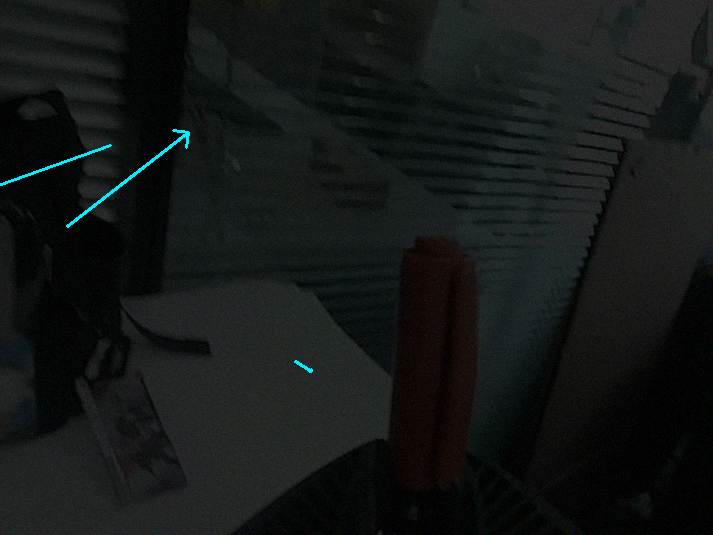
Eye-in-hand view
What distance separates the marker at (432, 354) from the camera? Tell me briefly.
Estimated at 12.0 cm.
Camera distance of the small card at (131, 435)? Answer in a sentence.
The depth is 43.9 cm.
